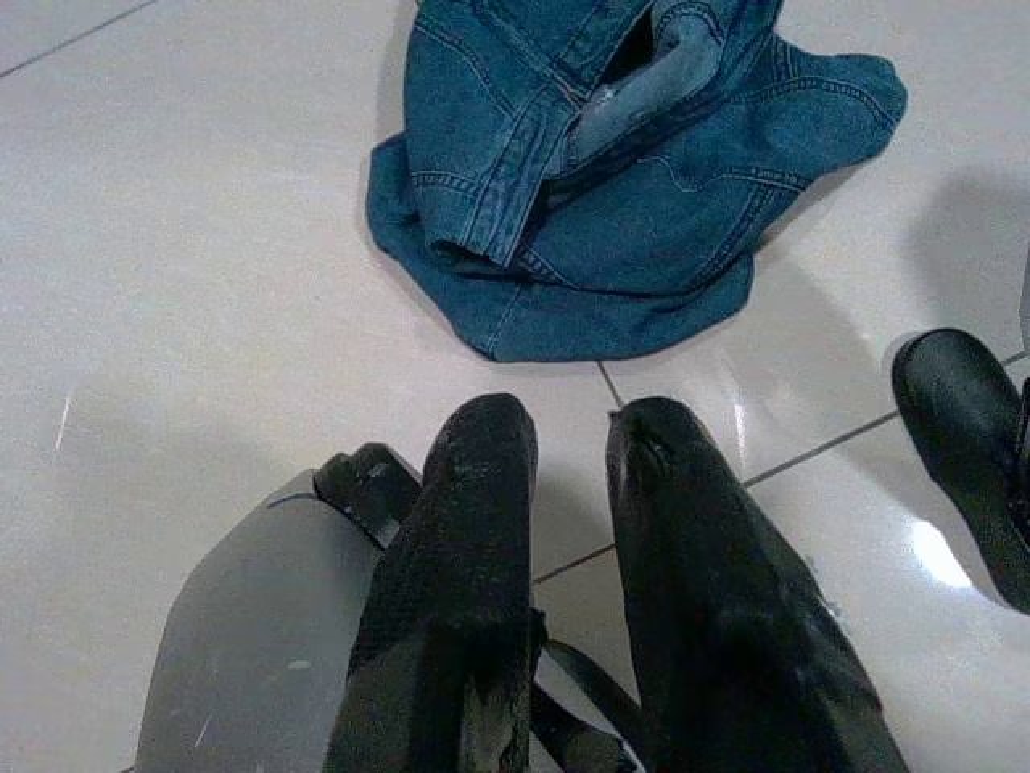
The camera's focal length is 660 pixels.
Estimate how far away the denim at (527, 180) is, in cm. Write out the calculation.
Physical size ≈ 31.3 cm
Opposite edges: (370, 180), (813, 180)
Size in the image = 813 − 370 = 443 px
Distance from the camera = focal length × physical size ÷ size in the image = 660 × 31.3 ÷ 443 = 46.6 cm
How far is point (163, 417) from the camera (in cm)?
51.0
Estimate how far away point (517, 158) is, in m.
0.440
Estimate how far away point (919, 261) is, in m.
0.490
